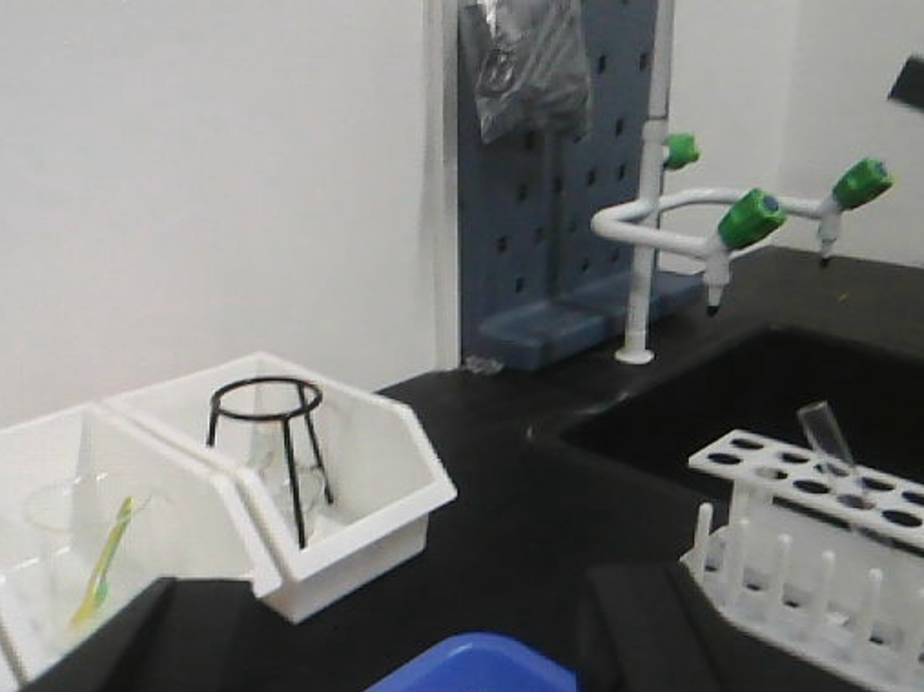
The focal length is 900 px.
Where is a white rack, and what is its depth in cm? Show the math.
Position in the image: (870, 587)
Opposite edges: (825, 669), (892, 476)
Size in pixels = √((892 - 825)² + (669 - 476)²) = 204 px
Physical size ≈ 13.5 cm
Depth = focal length · physical size / size in pixels = 900 · 13.5 / 204 = 59.6 cm
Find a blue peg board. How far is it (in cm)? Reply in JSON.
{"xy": [542, 281], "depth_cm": 112.2}
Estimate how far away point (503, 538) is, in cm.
71.9
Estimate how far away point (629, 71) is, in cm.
113.7
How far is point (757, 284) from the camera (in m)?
1.39
